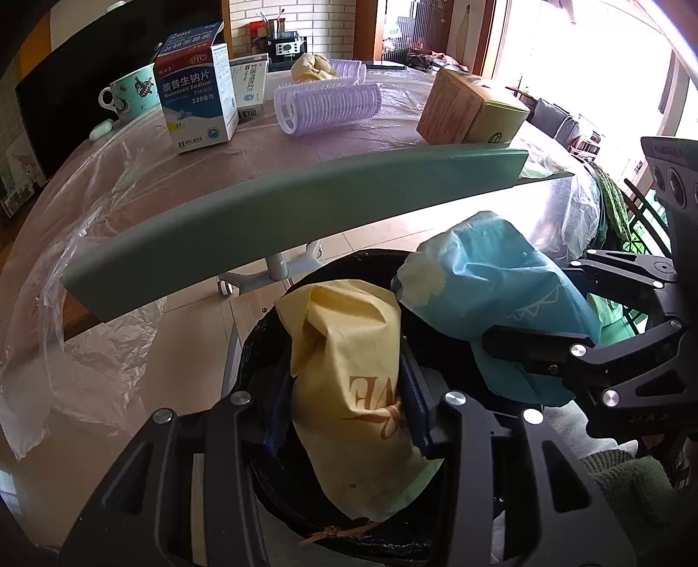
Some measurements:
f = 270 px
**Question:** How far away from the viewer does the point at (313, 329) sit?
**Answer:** ~8.6 centimetres

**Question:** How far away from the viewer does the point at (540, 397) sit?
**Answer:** ~9.9 centimetres

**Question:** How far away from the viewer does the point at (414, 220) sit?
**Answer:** ~129.8 centimetres

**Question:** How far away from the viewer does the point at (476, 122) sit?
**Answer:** ~12.4 centimetres

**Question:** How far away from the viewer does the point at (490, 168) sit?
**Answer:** ~14.6 centimetres

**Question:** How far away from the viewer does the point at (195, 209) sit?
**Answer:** ~9.0 centimetres

